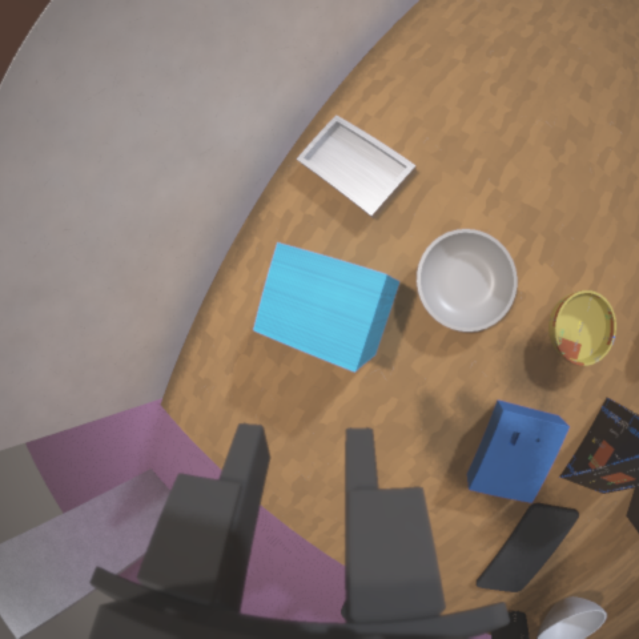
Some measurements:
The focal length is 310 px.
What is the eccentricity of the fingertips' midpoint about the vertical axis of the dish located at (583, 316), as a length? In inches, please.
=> 7.1
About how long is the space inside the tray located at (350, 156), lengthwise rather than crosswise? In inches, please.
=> 3.6
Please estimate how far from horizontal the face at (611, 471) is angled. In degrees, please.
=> 51
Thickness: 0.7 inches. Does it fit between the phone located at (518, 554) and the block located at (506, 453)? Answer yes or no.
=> yes
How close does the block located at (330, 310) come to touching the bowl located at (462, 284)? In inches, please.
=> 0.7
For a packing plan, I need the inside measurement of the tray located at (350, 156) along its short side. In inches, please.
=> 2.0
